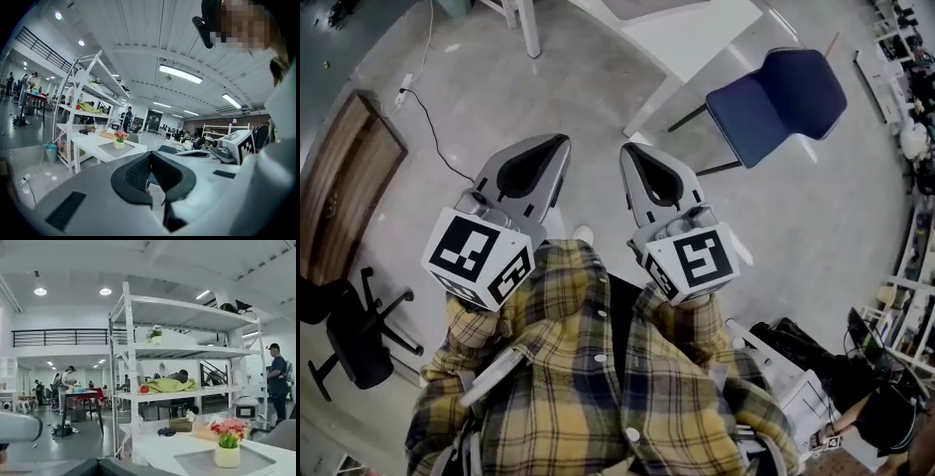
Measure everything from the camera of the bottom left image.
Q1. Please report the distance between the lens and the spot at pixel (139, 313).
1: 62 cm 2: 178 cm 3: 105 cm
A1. 2: 178 cm

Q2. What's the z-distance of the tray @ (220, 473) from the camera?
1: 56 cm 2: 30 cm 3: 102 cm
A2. 1: 56 cm

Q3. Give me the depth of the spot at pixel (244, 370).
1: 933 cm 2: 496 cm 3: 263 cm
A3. 3: 263 cm

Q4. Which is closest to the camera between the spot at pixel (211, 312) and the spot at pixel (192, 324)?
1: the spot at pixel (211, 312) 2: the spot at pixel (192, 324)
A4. 1: the spot at pixel (211, 312)

